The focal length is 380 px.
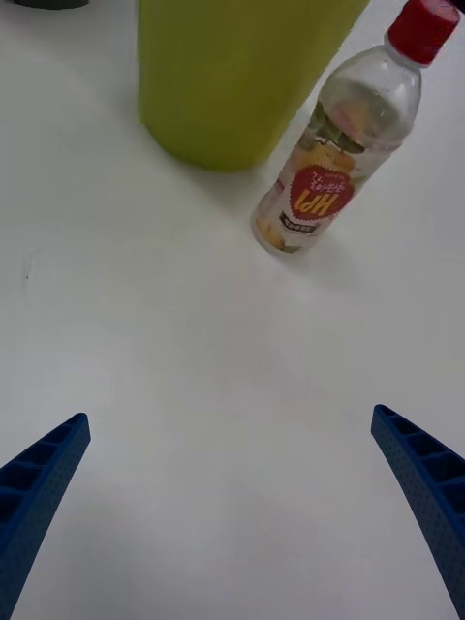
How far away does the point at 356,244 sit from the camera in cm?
40.1

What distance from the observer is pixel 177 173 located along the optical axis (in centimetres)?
37.5

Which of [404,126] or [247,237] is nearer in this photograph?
[404,126]

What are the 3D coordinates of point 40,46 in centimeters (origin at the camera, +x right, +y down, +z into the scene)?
(-19.6, -27.8, 39.1)

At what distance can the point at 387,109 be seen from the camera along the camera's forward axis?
0.760 feet

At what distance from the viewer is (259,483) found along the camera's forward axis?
0.271 m

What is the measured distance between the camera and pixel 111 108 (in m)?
0.385

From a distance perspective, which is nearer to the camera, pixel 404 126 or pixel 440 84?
pixel 404 126

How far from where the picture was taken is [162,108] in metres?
0.346

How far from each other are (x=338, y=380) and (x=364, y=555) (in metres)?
0.130

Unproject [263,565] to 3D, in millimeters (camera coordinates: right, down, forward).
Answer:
(23, 165, 246)

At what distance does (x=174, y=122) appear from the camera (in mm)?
349

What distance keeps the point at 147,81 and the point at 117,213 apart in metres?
0.125

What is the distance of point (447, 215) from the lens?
0.466 meters

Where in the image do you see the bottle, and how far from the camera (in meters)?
(334, 156), 0.261 meters

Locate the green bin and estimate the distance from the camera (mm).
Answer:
(229, 83), 300 mm

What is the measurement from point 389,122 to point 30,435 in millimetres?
298

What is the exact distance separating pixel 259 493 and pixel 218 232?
0.225 metres

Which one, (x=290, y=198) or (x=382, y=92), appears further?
(x=290, y=198)
